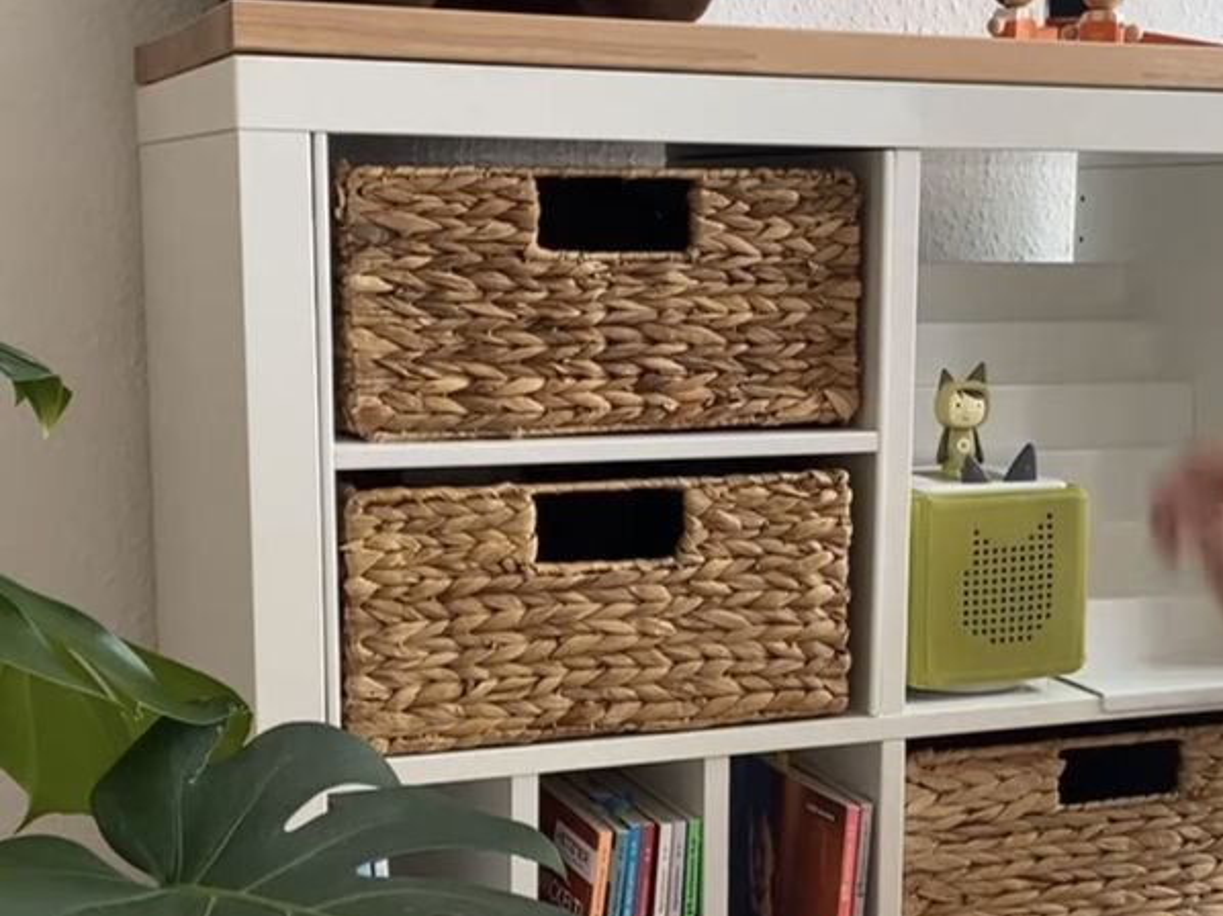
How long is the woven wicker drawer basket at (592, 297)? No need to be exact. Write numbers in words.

thirty-one centimetres

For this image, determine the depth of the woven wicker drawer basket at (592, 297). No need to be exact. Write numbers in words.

one hundred sixty-six centimetres

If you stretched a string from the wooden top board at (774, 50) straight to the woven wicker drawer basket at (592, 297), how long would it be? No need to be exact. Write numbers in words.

eighteen centimetres

